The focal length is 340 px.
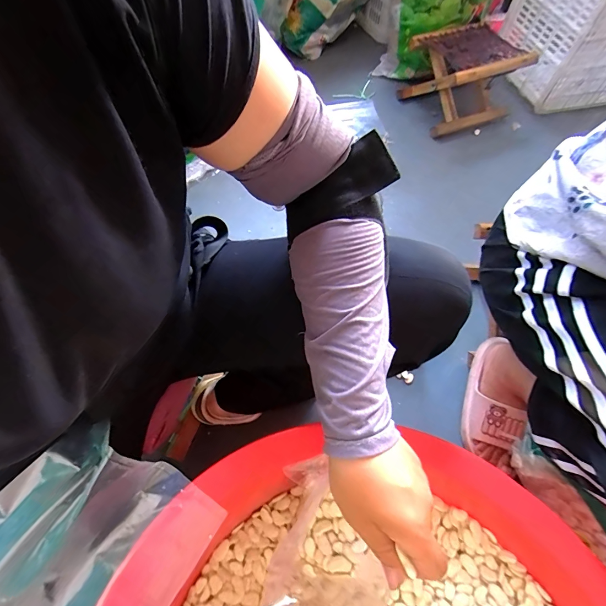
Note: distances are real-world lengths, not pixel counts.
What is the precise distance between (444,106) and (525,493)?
41.06 inches

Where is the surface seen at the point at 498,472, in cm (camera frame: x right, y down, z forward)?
(23.1, 20.1, 39.6)

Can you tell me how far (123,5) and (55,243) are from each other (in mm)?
111

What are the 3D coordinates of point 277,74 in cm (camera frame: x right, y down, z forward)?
(-1.8, -16.3, 23.9)

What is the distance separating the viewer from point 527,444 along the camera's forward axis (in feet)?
1.879

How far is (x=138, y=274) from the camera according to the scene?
8.21 inches

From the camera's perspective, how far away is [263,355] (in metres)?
0.444

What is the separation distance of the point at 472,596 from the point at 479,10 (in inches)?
52.60

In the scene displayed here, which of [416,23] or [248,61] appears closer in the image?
[248,61]

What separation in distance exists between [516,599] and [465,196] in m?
0.833

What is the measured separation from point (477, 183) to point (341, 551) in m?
0.929

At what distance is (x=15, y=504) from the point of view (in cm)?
37.0

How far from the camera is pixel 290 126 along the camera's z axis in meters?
0.248

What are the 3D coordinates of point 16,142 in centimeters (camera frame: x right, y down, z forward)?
(-12.1, -6.7, 14.1)

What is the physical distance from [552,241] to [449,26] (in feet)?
3.227

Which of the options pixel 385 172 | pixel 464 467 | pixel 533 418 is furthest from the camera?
pixel 533 418

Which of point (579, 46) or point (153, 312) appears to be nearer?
point (153, 312)

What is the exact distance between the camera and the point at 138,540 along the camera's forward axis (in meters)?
0.365

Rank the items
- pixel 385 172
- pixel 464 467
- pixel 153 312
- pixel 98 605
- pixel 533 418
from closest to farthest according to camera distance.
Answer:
pixel 153 312
pixel 385 172
pixel 98 605
pixel 464 467
pixel 533 418

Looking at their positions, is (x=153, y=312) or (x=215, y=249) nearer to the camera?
(x=153, y=312)

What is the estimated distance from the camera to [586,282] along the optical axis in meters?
0.401

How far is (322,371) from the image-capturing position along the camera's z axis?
11.35 inches

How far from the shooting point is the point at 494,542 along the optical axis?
1.380 ft
